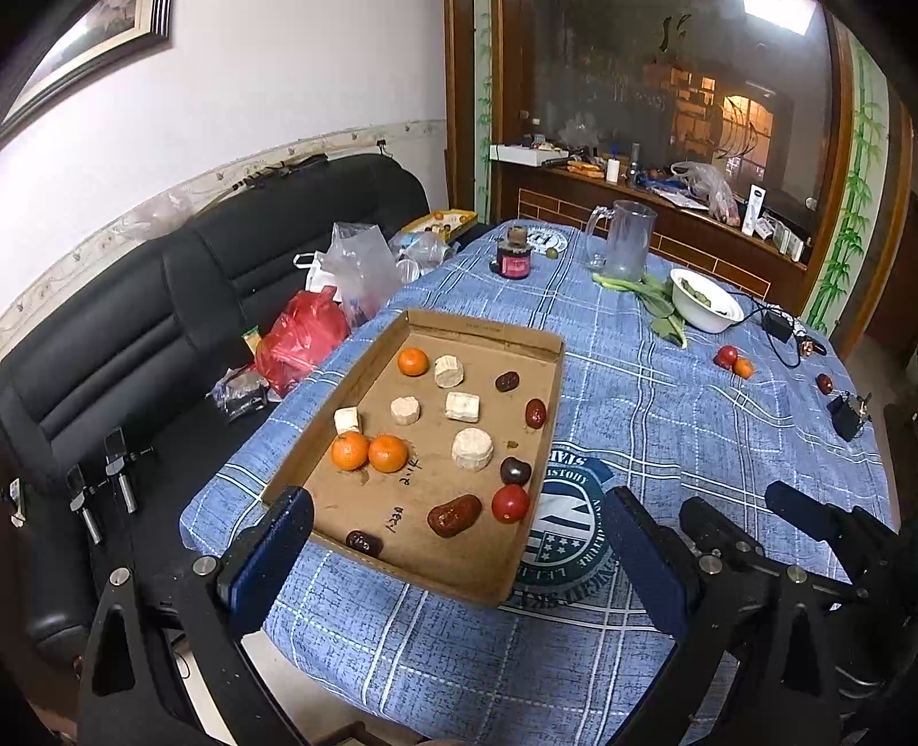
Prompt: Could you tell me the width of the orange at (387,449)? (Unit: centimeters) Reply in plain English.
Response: To fit around the orange at (387,449), the fingers should spread 3.4 cm.

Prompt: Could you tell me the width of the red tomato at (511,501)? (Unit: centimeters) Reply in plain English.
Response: To fit around the red tomato at (511,501), the fingers should spread 3.0 cm.

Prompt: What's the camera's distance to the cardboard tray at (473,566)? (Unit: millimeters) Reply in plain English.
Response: Seen from the camera, the cardboard tray at (473,566) lies at a depth of 245 mm.

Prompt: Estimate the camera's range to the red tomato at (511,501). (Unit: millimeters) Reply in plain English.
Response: Along the camera's viewing axis, the red tomato at (511,501) is 263 mm out.

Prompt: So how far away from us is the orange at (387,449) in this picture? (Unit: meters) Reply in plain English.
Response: The orange at (387,449) appears at a camera distance of 0.293 m.

